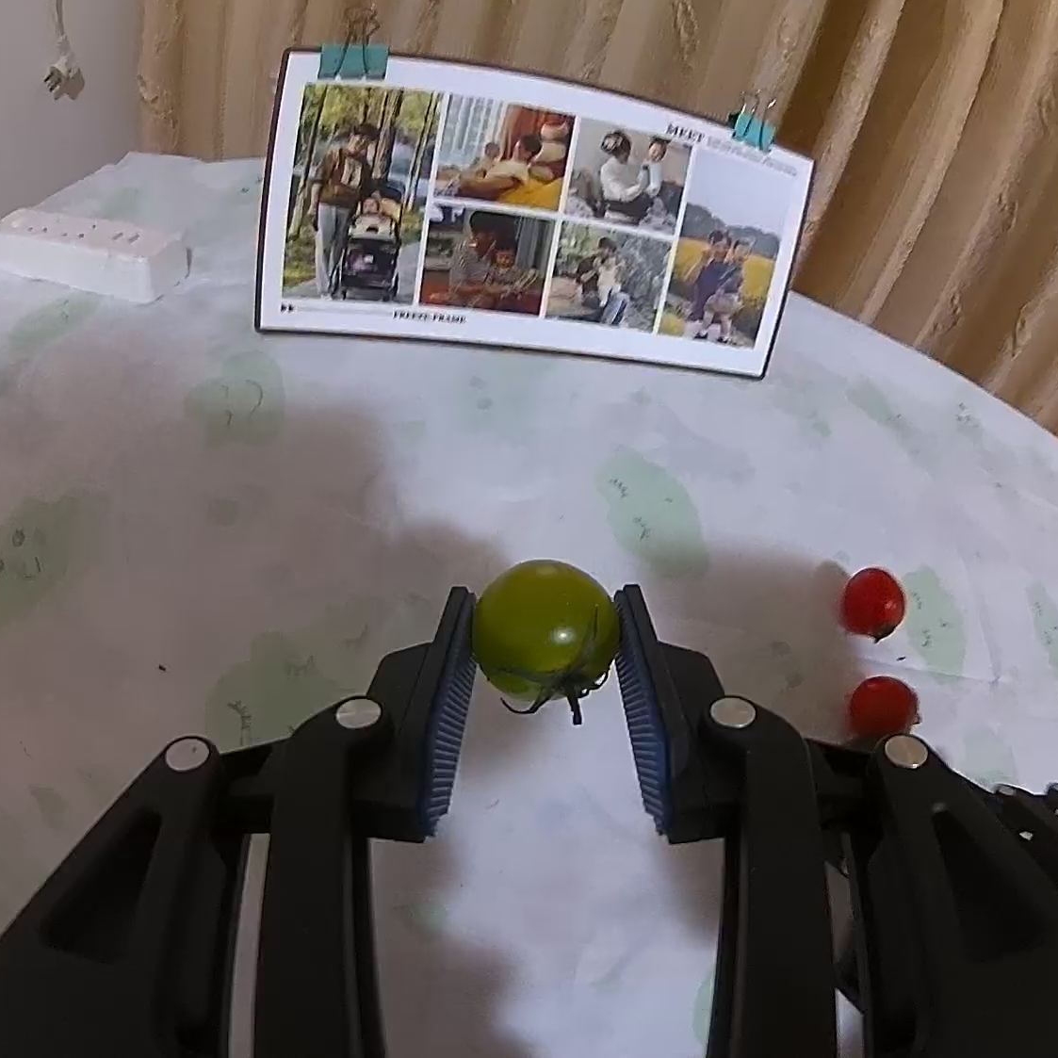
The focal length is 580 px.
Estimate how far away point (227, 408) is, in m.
0.221
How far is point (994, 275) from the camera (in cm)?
69.9
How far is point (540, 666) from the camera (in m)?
0.101
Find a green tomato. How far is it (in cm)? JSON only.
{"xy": [543, 622], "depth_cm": 10.3}
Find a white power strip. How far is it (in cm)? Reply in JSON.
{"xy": [98, 256], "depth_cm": 24.4}
